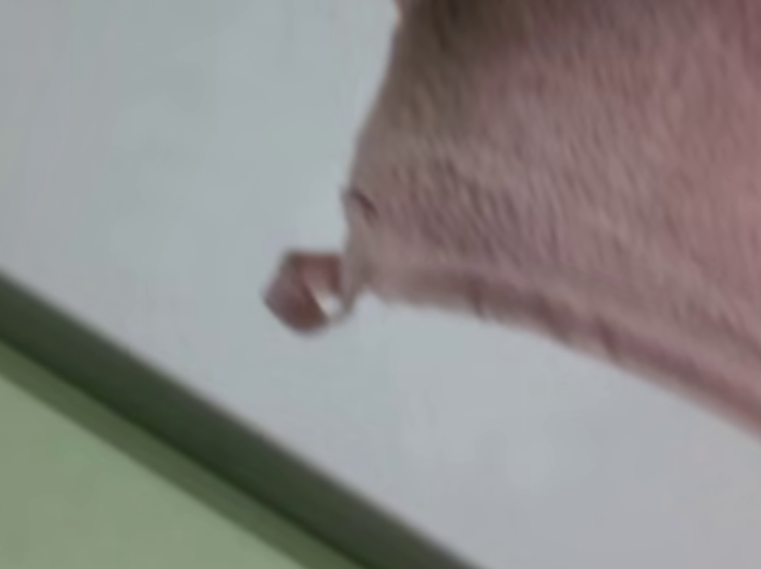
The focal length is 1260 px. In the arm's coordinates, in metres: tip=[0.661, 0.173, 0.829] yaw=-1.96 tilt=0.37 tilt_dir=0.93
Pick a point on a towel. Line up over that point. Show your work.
Towel: pixel (730, 13)
Where the gripper would land: (605, 151)
Gap right in the image ≈ 0.017 m
Gap up in the image ≈ 0.023 m
Image right, in the arm's axes = (cos(yaw), sin(yaw)) = (cos(-1.96), sin(-1.96)) = (-0.379, -0.925)
Image up, in the arm's axes = (-sin(yaw), cos(yaw)) = (0.925, -0.379)
Move = gap right * image right + gap up * image up = 0.017 * (-0.379, -0.925) + 0.023 * (0.925, -0.379) = (0.015, -0.024) m
Target = tip + move = (0.661, 0.173) + (0.015, -0.024) = (0.676, 0.149) m
Distance to move = sqrt(0.015^2 + (-0.024)^2) = 0.028 m
Already lined up (within 0.02 m)? 0.028 >= 0.02, so no
